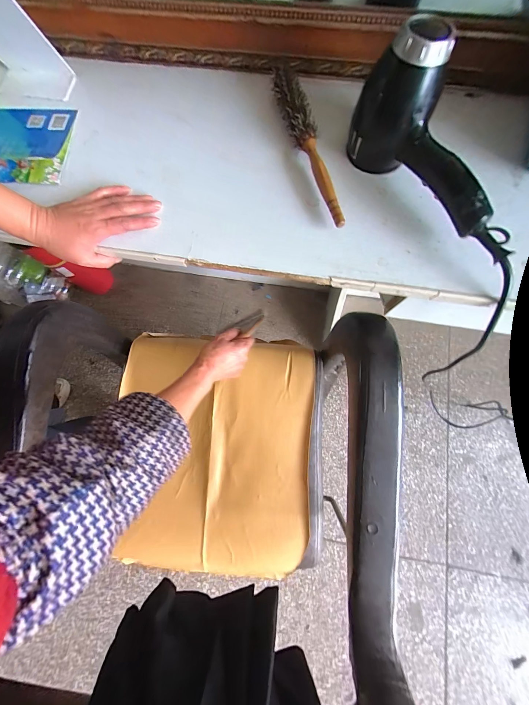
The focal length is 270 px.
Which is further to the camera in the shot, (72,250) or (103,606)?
(103,606)

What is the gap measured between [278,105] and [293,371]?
0.463 metres

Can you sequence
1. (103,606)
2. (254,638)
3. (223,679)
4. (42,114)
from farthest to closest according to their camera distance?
(103,606) > (42,114) > (254,638) > (223,679)

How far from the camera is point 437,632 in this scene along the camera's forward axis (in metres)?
0.935

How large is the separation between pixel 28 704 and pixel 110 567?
77.3cm

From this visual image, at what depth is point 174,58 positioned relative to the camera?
0.402 meters

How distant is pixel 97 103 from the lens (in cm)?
42.8

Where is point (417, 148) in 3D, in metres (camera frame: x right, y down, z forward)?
(0.181, -0.245, 0.321)

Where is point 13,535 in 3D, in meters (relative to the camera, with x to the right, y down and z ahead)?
(-0.159, 0.115, 0.174)

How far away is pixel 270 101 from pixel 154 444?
0.490 meters

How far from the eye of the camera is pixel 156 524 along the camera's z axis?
1.843 ft

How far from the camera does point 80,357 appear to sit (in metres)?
1.057

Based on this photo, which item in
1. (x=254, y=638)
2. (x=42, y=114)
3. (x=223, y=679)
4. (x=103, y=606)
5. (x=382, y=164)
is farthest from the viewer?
(x=103, y=606)

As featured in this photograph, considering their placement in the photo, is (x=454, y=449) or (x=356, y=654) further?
(x=454, y=449)

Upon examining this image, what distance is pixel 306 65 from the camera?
389mm

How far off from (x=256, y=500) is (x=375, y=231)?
53.2cm

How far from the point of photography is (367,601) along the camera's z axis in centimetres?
38.1

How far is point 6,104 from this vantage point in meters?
0.411

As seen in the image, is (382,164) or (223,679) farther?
(382,164)

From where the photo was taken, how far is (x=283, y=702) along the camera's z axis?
315 millimetres

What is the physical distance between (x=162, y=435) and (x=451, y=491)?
112.3 cm

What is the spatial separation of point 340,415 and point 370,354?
2.281 ft

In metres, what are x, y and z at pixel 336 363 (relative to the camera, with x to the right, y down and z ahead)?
(0.166, 0.023, 0.645)
